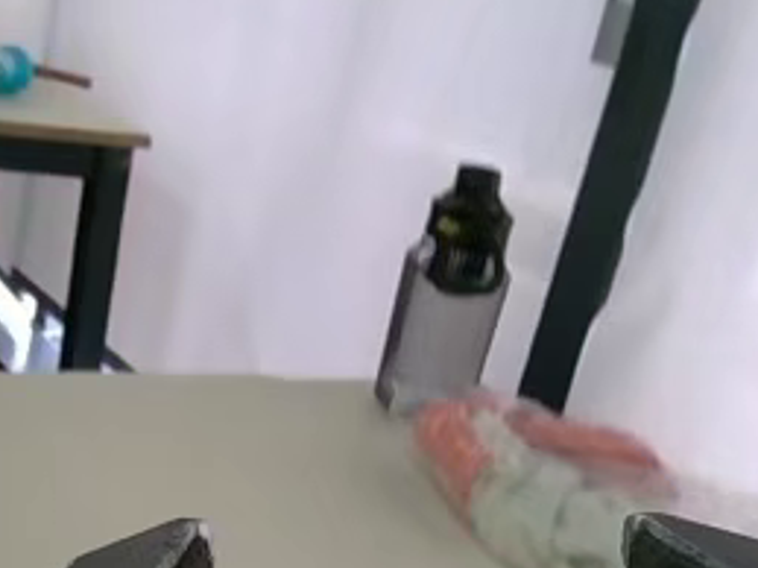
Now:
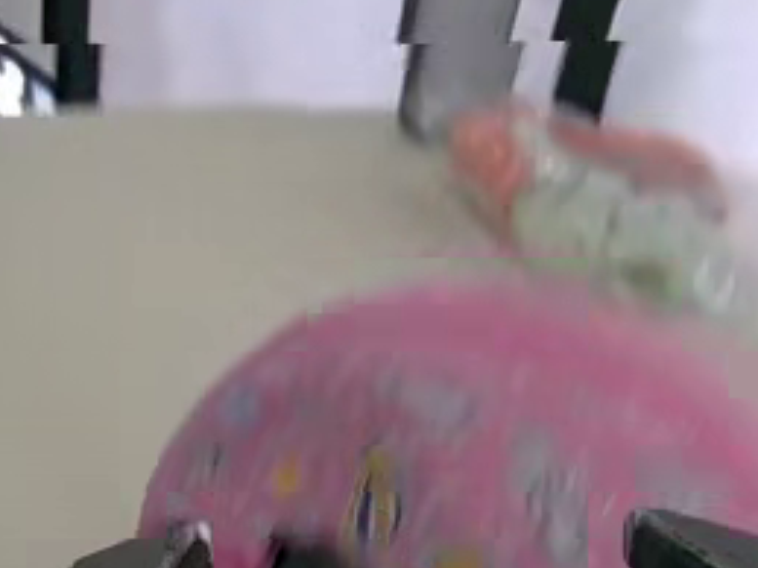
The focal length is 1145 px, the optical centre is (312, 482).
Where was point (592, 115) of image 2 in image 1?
[553, 412]
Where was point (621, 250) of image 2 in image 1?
[567, 541]
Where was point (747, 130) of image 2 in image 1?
[696, 441]
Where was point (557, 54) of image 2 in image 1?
[528, 359]
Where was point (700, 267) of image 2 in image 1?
hidden
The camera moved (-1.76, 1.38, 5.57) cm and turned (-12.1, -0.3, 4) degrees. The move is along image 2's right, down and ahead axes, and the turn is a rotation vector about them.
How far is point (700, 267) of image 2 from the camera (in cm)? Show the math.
Same point in image 1: hidden, so can't triangulate
Depth by eye ≈ 61.6 cm
